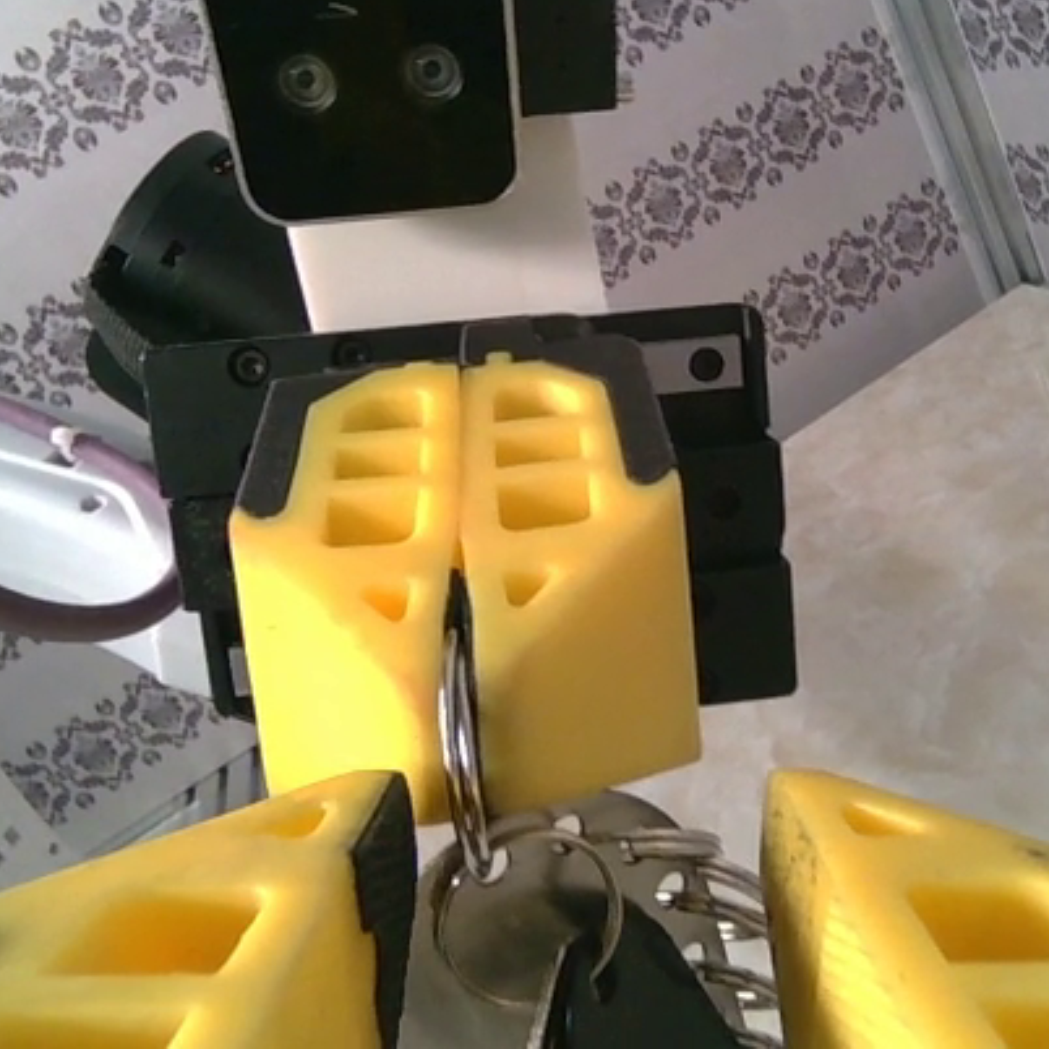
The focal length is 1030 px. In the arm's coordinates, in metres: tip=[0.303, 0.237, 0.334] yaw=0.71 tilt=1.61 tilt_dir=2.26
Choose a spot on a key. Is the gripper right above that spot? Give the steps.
Key: at (619, 998)
Going straight down, the gripper lands at: (586, 821)
Offset right in the picture ≈ -0.007 m, ignoring height (the point only appears right of the landing spot because of the viewpoint)
Offset up in the picture ≈ -0.001 m
Picture right, in the arm's axes = (cos(yaw), sin(yaw)) = (cos(0.71), sin(0.71)) = (0.758, 0.652)
Picture up, in the arm's axes = (-sin(yaw), cos(yaw)) = (-0.652, 0.758)
Move = offset right × picture right + offset up × picture up = -0.007 × (0.758, 0.652) + (-0.001) × (-0.652, 0.758) = (-0.005, -0.005) m
New position = tip + move = (0.303, 0.237) + (-0.005, -0.005) = (0.298, 0.232) m
Distance to move = √((-0.005)² + (-0.005)²) = 0.007 m
Lined up (within 0.02 m)? 0.007 < 0.02, so yes
